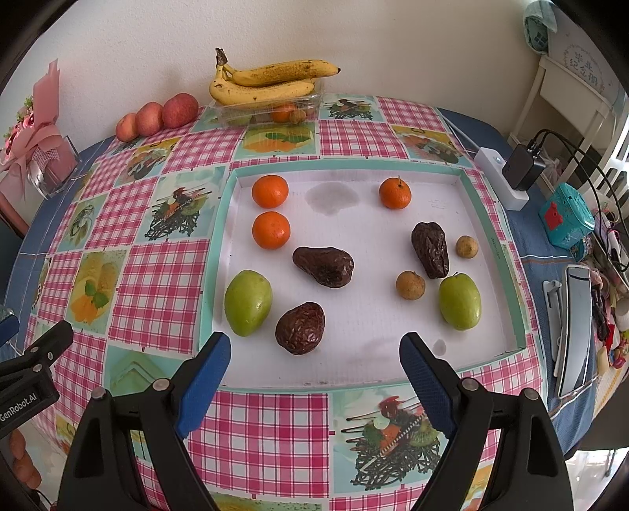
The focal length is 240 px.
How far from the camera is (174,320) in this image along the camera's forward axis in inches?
8.18

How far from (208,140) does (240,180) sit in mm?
155

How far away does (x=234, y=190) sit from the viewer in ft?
0.846

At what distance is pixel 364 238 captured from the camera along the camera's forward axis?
241mm

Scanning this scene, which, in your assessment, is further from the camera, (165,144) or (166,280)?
(165,144)

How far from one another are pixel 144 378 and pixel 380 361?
22.8cm

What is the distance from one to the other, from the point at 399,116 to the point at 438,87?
0.530 feet

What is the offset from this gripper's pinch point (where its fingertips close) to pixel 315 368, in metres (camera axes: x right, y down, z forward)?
(0.001, 0.045, 0.059)

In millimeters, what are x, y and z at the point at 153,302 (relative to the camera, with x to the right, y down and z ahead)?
(-171, 35, 216)

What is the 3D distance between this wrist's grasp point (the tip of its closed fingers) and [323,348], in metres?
0.073

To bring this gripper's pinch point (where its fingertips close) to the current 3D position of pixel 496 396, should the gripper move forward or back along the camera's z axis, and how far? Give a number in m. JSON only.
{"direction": "back", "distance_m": 0.071}

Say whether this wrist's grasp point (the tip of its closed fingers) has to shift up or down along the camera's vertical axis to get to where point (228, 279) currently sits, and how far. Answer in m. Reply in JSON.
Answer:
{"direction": "up", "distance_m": 0.027}

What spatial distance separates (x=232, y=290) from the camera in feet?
0.616

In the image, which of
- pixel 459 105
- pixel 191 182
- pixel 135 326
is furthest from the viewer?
pixel 459 105

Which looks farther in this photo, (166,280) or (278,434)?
(166,280)

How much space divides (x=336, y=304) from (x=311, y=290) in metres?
0.026

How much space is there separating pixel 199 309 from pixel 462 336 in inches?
10.08

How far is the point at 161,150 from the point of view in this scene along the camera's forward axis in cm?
33.6

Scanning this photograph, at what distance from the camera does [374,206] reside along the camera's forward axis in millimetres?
260

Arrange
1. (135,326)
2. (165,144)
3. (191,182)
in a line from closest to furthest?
(135,326) < (191,182) < (165,144)

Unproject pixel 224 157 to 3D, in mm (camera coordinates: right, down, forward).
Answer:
(-129, -163, 305)

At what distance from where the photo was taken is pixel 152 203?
28.1 cm

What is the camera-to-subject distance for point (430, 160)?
29.5cm

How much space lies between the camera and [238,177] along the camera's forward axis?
0.861 feet

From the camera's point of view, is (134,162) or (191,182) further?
(134,162)

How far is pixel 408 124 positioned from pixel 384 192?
0.237 metres

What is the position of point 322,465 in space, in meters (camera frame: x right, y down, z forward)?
(0.007, 0.159, 0.149)
